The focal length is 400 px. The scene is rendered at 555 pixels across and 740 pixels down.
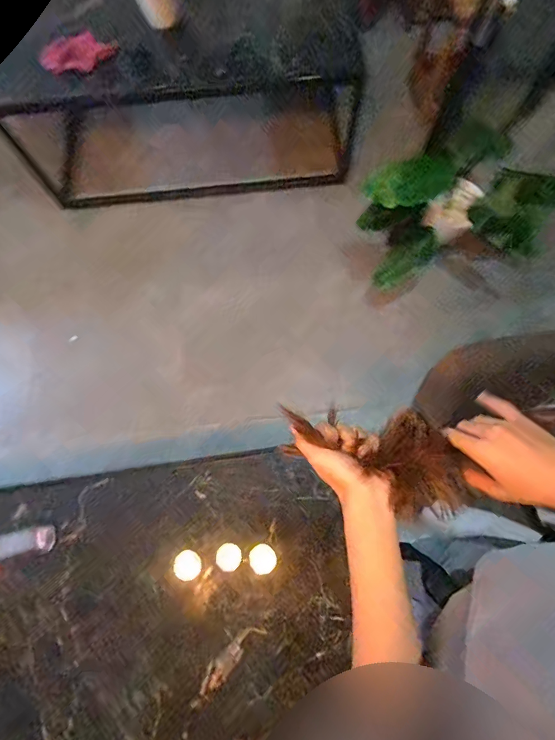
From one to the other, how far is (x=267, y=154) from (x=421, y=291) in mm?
837

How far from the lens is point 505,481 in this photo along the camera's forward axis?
1.413ft

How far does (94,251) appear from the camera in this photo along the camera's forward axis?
5.745 ft

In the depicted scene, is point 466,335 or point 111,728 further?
point 466,335

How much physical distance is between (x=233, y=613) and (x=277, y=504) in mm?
247

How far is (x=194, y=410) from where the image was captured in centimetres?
173.5

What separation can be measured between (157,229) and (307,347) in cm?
86.2

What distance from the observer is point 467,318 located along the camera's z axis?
5.245 feet

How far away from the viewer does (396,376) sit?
1800mm

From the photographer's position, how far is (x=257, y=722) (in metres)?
0.82

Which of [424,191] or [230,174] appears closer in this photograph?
[424,191]

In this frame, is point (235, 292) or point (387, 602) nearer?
point (387, 602)

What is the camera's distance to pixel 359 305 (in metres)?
1.77

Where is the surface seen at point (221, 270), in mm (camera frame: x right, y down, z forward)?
(-240, -431, 1748)

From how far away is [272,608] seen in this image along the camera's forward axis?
2.912 feet

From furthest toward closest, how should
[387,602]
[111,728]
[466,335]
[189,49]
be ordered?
[466,335], [189,49], [111,728], [387,602]

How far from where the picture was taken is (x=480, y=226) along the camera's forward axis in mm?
1406

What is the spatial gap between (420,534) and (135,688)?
0.80m

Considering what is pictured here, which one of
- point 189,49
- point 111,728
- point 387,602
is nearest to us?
point 387,602

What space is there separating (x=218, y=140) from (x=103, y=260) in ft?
2.29

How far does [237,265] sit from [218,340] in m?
0.34

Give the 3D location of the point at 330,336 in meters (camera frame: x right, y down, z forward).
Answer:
(0.241, -0.152, 1.847)

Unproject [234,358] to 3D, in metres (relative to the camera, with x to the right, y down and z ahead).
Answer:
(-0.190, -0.051, 1.800)
